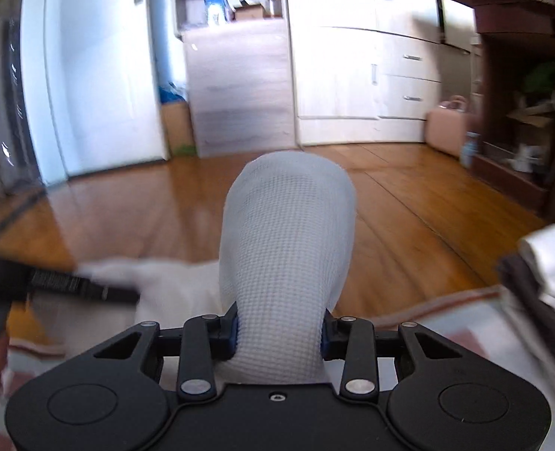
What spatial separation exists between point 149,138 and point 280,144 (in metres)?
0.607

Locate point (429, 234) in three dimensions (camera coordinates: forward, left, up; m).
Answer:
(0.570, -0.344, -0.016)

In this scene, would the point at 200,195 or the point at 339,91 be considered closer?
the point at 200,195

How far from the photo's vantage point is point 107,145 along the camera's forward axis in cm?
118.6

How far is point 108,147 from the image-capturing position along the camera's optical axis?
118.9 centimetres

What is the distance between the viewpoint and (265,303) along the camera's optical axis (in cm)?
10.7

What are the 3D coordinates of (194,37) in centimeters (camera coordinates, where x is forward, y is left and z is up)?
(92.2, 33.7, 77.9)

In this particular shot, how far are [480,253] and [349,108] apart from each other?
874 millimetres

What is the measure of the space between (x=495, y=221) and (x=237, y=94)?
103.5 cm

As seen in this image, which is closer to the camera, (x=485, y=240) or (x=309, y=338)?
(x=309, y=338)

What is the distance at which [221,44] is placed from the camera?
949mm

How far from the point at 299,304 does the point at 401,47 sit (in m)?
1.358

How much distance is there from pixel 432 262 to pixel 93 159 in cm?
153.4

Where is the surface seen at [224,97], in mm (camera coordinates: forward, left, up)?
(1069, 219, 535)

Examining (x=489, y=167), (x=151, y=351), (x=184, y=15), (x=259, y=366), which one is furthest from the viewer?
(x=184, y=15)

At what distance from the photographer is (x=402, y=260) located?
0.499m

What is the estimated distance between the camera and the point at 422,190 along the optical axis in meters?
0.778

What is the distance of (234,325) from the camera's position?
3.96 inches

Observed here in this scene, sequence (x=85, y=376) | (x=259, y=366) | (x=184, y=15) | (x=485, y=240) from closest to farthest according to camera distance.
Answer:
(x=85, y=376) < (x=259, y=366) < (x=485, y=240) < (x=184, y=15)

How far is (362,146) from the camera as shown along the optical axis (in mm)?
1222

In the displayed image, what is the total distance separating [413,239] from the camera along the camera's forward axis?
558mm

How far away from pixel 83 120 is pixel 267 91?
95.5 centimetres
